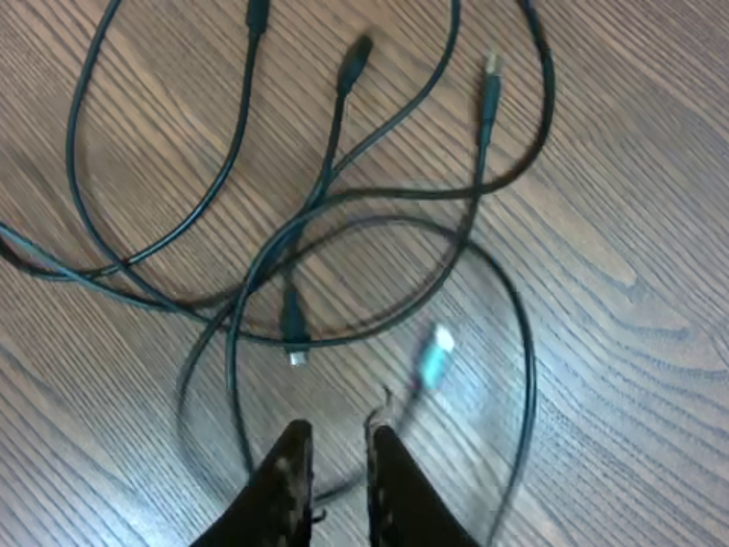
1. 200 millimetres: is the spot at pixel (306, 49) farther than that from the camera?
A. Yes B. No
A.
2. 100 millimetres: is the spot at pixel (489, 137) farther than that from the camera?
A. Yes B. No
A.
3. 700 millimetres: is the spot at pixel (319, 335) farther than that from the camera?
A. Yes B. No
B.
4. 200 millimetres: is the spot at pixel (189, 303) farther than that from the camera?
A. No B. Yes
B.
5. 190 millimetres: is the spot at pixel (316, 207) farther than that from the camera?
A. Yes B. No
A.
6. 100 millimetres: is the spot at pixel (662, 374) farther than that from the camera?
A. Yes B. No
A.
